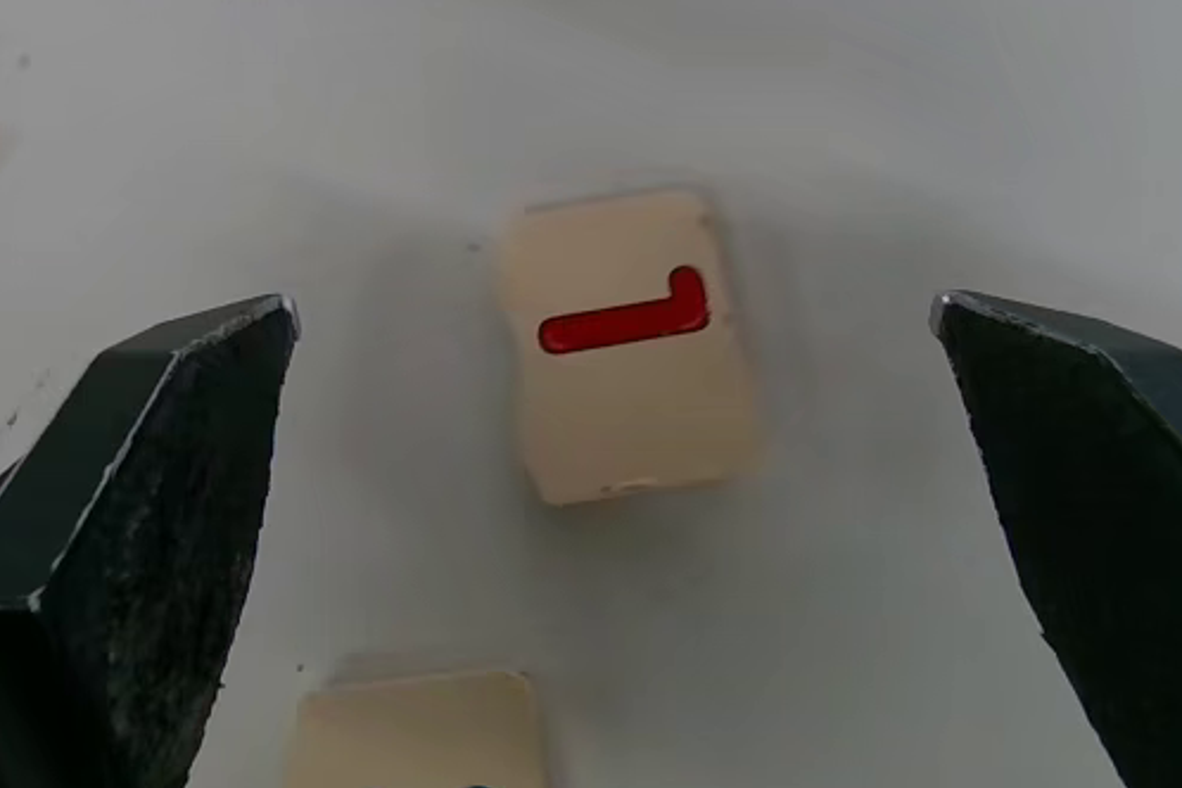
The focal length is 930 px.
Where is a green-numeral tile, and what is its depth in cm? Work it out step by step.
Position in the image: (414, 760)
Edges: (288, 755), (549, 755)
Size in pixels = 549 − 288 = 261 px
True size ≈ 2.9 cm
Depth = focal length × true size ÷ size in pixels = 930 × 2.9 ÷ 261 = 10.3 cm
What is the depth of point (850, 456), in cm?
10.8
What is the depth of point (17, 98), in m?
0.136
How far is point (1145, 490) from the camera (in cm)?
6.8
